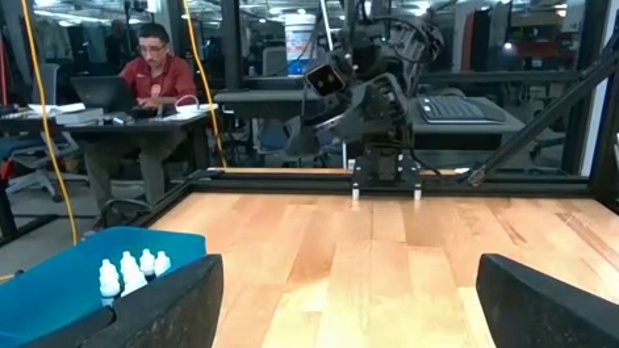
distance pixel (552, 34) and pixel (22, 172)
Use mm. Straight line: 3991 mm.
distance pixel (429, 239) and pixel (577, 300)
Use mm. Straight line: 514 mm.
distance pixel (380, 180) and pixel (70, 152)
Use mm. Straight line: 3186 mm.
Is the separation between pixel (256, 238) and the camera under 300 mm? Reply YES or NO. NO
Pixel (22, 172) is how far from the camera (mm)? Around 3426 mm.
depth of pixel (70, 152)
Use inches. 128.9 in, roughly.
